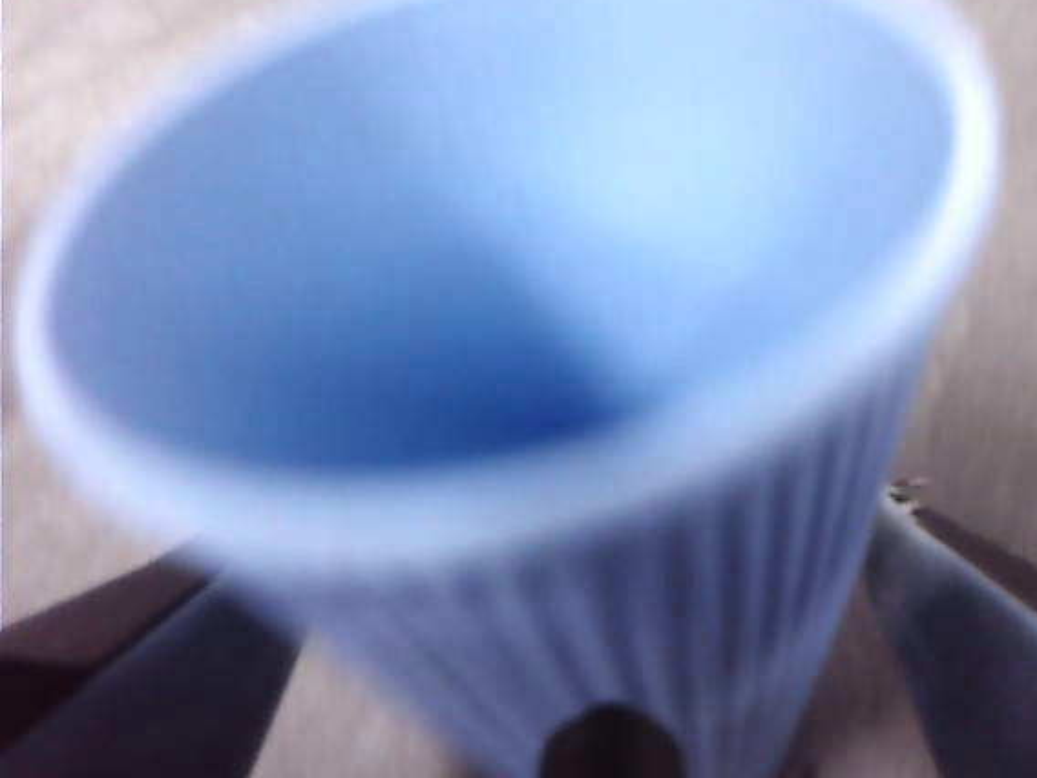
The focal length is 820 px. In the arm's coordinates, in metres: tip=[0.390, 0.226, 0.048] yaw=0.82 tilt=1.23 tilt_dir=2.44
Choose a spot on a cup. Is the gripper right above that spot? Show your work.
Cup: pixel (550, 322)
Going straight down, the gripper lands at: (620, 615)
Gap right in the image ≈ -0.006 m
Gap up in the image ≈ 0.019 m
Image right, in the arm's axes = (cos(yaw), sin(yaw)) = (cos(0.82), sin(0.82)) = (0.682, 0.731)
Image up, in the arm's axes = (-sin(yaw), cos(yaw)) = (-0.731, 0.682)
Move = gap right · image right + gap up · image up = -0.006 · (0.682, 0.731) + 0.019 · (-0.731, 0.682) = (-0.018, 0.009) m
Target = tip + move = (0.390, 0.226) + (-0.018, 0.009) = (0.372, 0.235) m
Distance to move = √((-0.018)² + 0.009²) = 0.02012 m
Lined up (within 0.02 m)? 0.02012 ≥ 0.02, so no
